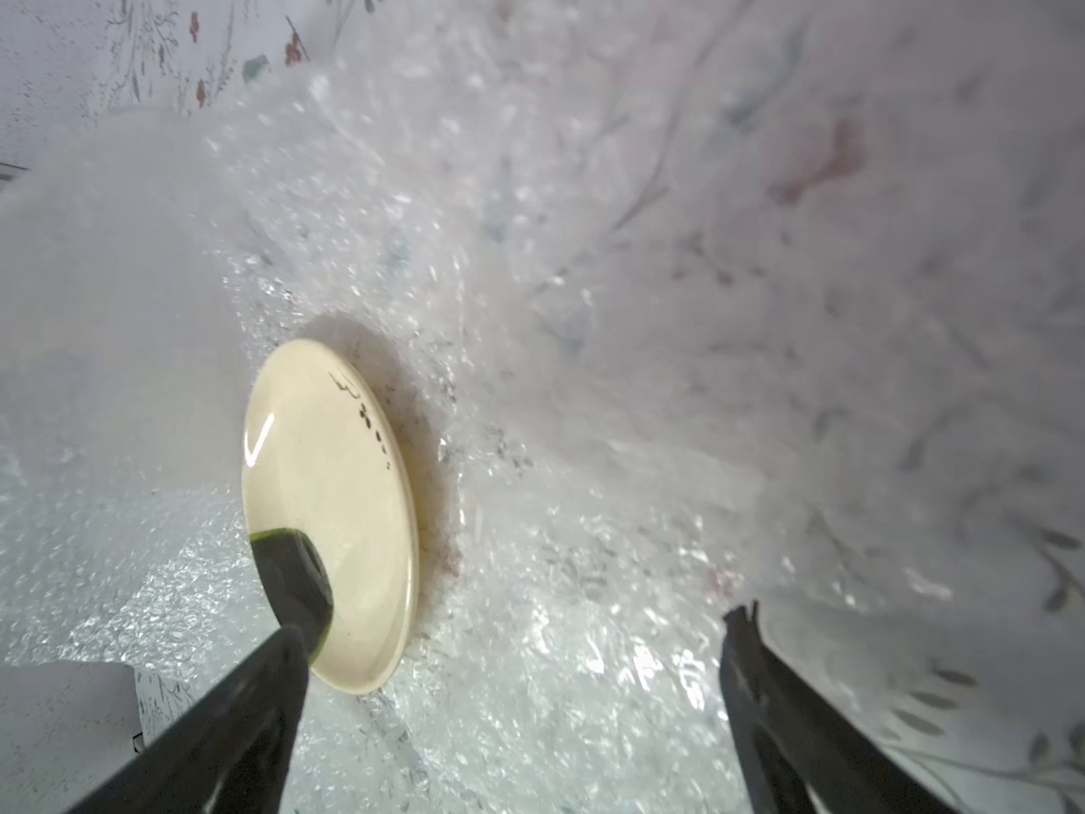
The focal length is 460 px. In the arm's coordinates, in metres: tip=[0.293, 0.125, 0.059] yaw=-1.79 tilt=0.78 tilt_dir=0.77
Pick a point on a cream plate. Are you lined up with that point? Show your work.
Cream plate: at (323, 476)
Spot straight below the gripper: (626, 574)
Error right in the picture: about -0.160 m
Error up in the picture: about 0.004 m
Picture right, in the arm's axes = (cos(yaw), sin(yaw)) = (cos(-1.79), sin(-1.79)) = (-0.217, -0.976)
Picture up, in the arm's axes = (-sin(yaw), cos(yaw)) = (0.976, -0.217)
Move = error right * picture right + error up * picture up = -0.160 * (-0.217, -0.976) + 0.004 * (0.976, -0.217) = (0.039, 0.155) m
New position = tip + move = (0.293, 0.125) + (0.039, 0.155) = (0.332, 0.280) m
Distance to move = sqrt(0.039^2 + 0.155^2) = 0.160 m
Lined up (within 0.02 m)? 0.160 >= 0.02, so no
